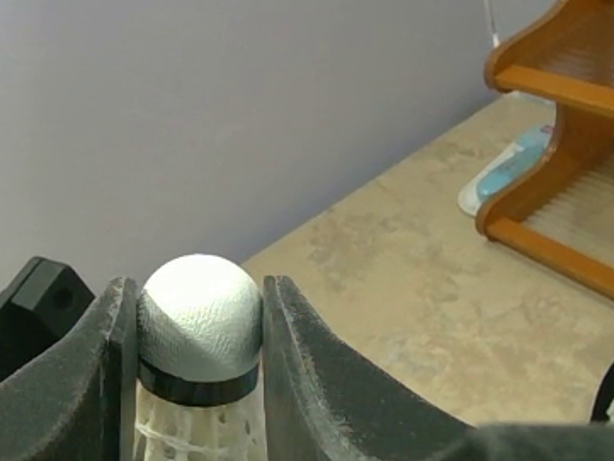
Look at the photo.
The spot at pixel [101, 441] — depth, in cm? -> 8 cm
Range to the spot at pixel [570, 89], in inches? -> 23 in
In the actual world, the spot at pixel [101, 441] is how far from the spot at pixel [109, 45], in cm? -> 64 cm
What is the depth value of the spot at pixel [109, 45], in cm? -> 67 cm
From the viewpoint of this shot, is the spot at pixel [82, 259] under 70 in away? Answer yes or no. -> yes
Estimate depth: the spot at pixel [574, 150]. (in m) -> 0.73 m
